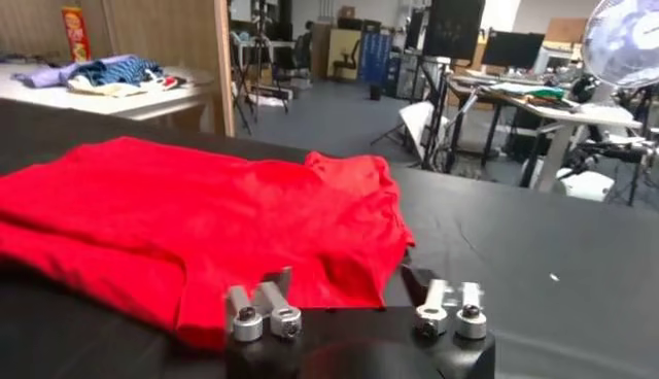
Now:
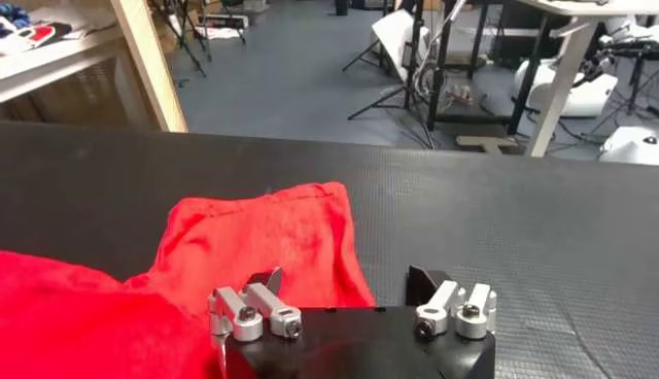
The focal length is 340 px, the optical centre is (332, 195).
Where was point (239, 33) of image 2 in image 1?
[283, 103]
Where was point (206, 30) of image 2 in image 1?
[257, 97]
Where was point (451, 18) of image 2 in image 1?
[463, 110]
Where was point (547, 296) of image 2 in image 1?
[454, 223]
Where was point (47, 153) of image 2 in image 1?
[195, 143]
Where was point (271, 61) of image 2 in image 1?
[308, 129]
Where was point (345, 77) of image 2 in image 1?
[372, 150]
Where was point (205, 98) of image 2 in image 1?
hidden
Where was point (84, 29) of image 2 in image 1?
[193, 83]
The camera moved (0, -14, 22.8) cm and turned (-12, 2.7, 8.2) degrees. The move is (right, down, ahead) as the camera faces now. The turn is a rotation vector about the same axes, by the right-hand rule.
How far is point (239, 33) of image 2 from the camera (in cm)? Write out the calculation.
Same point in image 1: (283, 103)
Lens distortion: small
Corrected for the turn = (283, 103) rotated by (12, -2.7, -8.2) degrees = (243, 30)
Parallax in x = 243 - 239 = 4 px, too small to triangulate
Depth ~ 397.9 cm
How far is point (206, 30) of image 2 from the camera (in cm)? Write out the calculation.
Same point in image 1: (257, 97)
Lens distortion: small
Corrected for the turn = (257, 97) rotated by (12, -2.7, -8.2) degrees = (213, 27)
Parallax in x = 213 - 206 = 7 px, too small to triangulate
Depth ~ 383.3 cm
